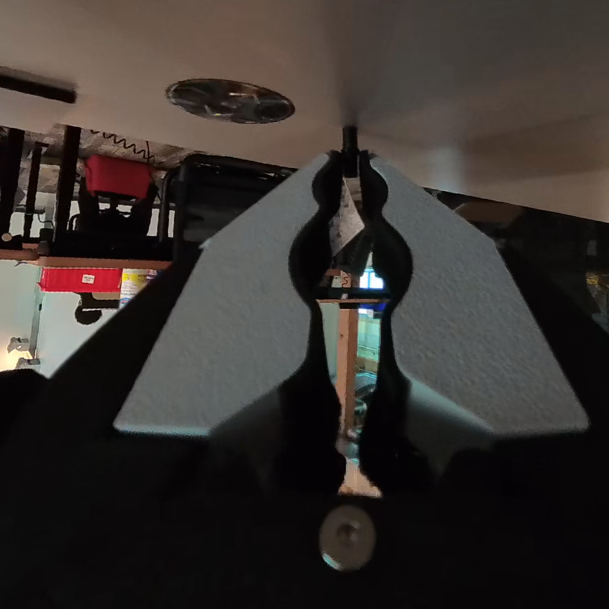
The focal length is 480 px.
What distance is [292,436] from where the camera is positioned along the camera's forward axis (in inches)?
3.13

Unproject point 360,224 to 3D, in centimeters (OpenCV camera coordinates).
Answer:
(9.0, -13.1, 73.6)

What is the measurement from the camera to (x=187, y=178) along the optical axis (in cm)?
185.2

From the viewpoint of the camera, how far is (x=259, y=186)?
1953 millimetres

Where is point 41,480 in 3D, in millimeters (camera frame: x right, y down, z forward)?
(-31, 20, 67)

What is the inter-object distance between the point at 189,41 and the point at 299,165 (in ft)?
0.387

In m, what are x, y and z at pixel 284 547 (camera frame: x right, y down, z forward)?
(-0.002, 0.024, 0.055)

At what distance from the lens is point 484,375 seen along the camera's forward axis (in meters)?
0.072

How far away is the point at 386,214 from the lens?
102 millimetres

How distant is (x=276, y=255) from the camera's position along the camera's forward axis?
0.310ft

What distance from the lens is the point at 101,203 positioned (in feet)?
10.441

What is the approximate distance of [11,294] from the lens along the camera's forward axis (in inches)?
182.43

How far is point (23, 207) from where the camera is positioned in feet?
11.818
